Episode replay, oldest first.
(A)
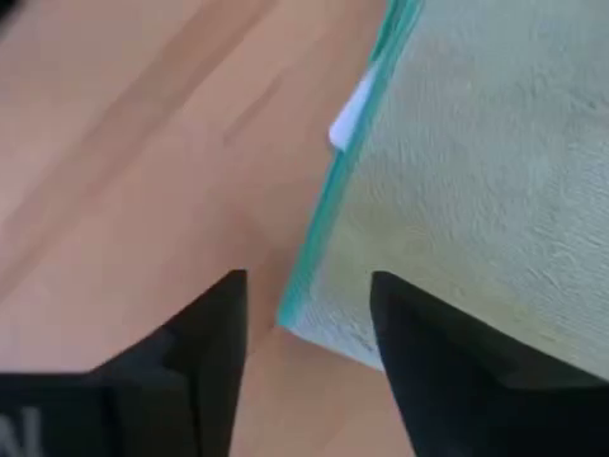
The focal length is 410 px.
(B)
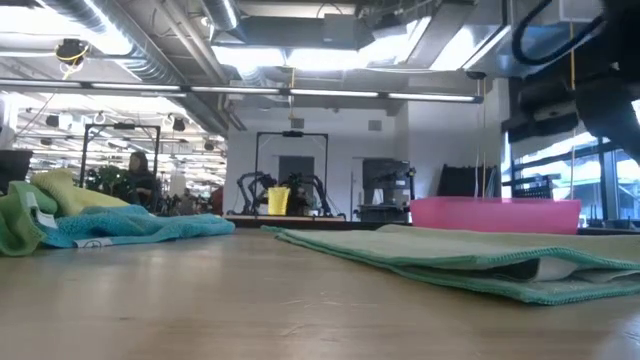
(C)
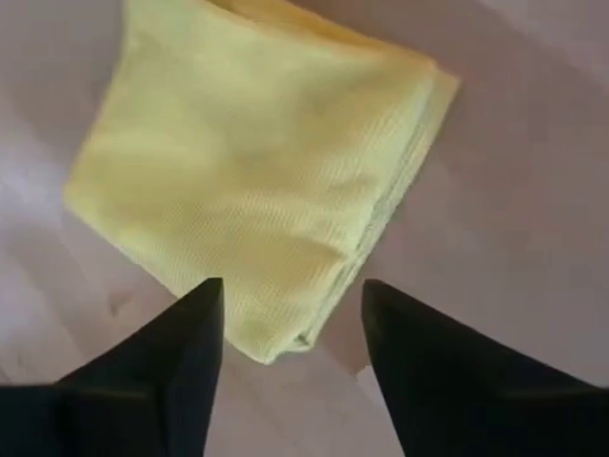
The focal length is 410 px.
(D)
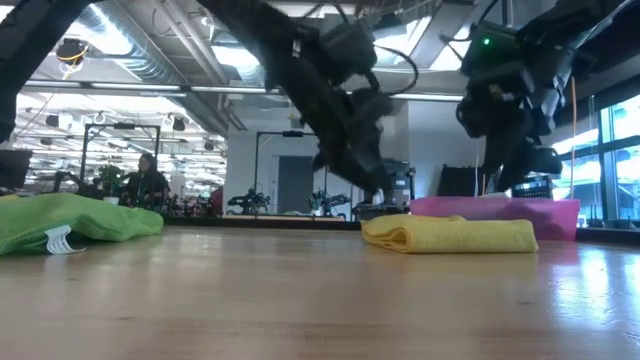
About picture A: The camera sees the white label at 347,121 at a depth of 17 centimetres.
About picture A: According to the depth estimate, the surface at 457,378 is 7 centimetres from the camera.
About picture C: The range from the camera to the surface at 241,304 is 18 centimetres.
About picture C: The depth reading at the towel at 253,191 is 18 centimetres.
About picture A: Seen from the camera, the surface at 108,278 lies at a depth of 17 centimetres.
